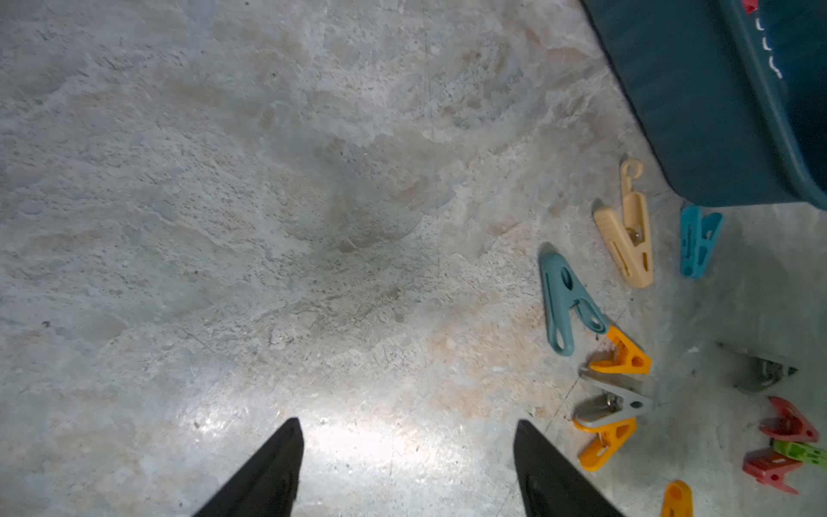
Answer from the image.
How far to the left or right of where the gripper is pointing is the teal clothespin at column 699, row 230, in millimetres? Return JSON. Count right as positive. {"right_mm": 206}
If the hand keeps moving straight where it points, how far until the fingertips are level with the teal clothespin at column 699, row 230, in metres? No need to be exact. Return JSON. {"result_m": 0.13}
